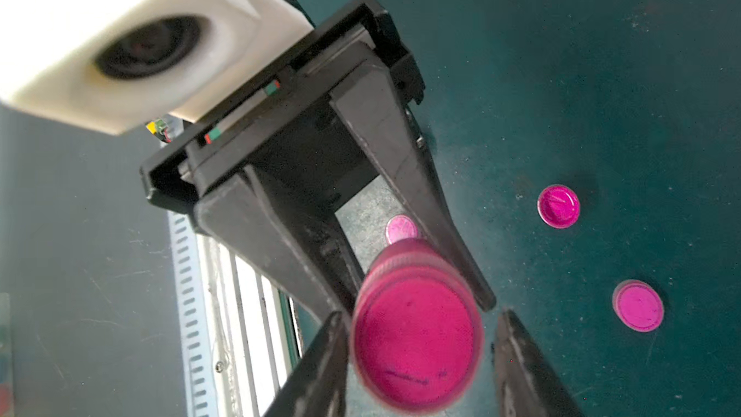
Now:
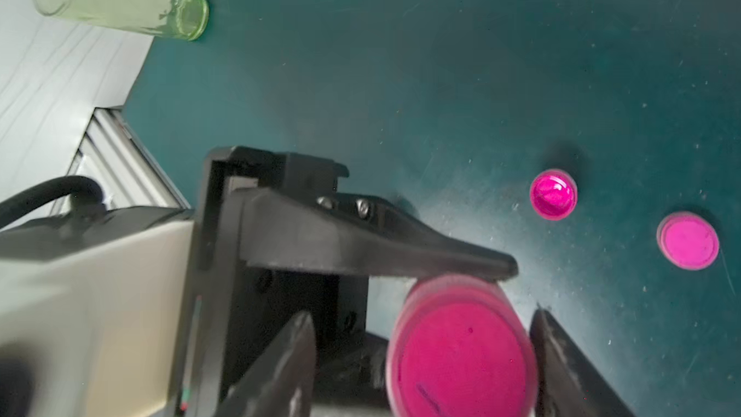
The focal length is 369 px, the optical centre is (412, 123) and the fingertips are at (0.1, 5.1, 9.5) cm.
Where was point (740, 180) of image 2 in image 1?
[706, 289]
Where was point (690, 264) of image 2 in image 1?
[629, 323]
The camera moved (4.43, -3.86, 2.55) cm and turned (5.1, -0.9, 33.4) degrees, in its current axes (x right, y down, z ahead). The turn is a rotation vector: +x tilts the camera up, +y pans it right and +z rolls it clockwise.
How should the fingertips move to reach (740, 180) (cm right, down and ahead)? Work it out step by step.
Match in image 1: (706, 289)
Lens distortion: small, but non-square pixels can throw off triangulation
Depth by eye ≈ 24.8 cm
Right of the camera ≈ 22.1 cm
Down from the camera ≈ 3.6 cm
Offset = (right, down, depth) - fingertips = (22.1, 3.6, 24.8) - (0.1, 5.1, 9.5) = (22.0, -1.5, 15.3) cm
Between the fingers? no
